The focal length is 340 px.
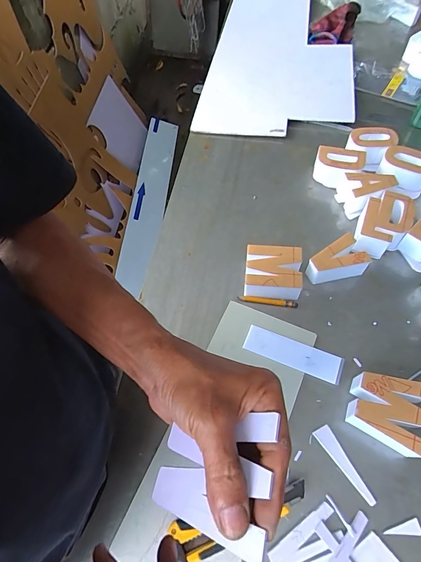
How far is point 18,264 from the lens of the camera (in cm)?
31.2

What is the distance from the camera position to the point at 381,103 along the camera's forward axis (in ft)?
2.46

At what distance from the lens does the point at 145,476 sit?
0.42 metres

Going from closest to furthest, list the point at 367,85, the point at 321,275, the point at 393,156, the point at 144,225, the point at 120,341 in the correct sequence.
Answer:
1. the point at 120,341
2. the point at 321,275
3. the point at 393,156
4. the point at 367,85
5. the point at 144,225

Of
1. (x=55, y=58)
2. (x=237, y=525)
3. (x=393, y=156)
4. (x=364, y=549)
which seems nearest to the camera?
(x=237, y=525)

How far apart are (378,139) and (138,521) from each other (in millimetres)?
709

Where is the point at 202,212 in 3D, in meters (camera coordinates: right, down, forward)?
(-0.015, -0.125, 0.617)

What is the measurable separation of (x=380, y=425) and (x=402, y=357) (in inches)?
4.78

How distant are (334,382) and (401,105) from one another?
64.2 cm

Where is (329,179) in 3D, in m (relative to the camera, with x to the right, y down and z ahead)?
(0.217, -0.185, 0.619)

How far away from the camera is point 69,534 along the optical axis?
30.2cm

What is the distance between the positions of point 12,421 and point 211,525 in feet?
0.50

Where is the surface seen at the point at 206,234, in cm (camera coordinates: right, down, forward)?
(-0.8, -8.3, 60.2)

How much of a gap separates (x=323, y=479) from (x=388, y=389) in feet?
0.44

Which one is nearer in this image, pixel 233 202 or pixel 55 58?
pixel 233 202

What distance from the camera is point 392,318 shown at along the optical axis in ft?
1.67

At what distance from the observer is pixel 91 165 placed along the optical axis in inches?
56.84

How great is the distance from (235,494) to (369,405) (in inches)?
10.75

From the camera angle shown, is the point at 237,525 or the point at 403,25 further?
the point at 403,25

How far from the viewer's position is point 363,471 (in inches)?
16.22

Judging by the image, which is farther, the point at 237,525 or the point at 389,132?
the point at 389,132

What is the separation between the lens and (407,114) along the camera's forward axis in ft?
2.42

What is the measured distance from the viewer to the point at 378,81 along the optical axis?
0.80m
